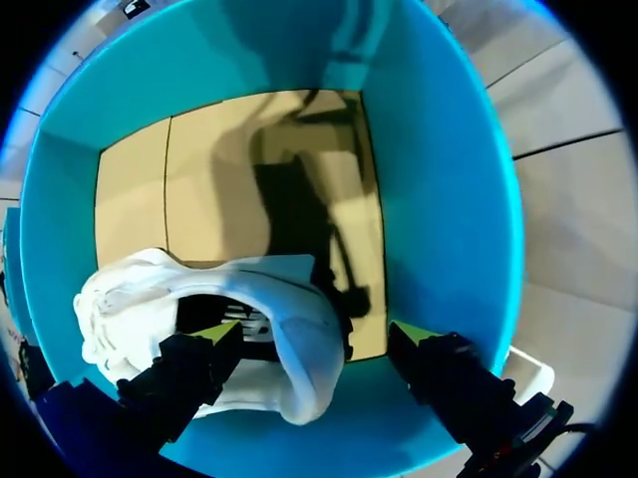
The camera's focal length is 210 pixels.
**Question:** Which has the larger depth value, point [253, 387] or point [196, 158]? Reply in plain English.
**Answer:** For point [253, 387] versus point [196, 158], the deeper object is point [196, 158].

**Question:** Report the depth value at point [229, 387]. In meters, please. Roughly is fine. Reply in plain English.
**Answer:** The range from the camera to point [229, 387] is 0.10 m.

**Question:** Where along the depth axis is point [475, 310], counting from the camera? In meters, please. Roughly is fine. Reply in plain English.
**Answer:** Point [475, 310] has a depth from the camera of 0.08 m.

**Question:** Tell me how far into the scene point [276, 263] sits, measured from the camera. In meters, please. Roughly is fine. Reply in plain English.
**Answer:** The z-distance from the camera to point [276, 263] is 0.17 m.

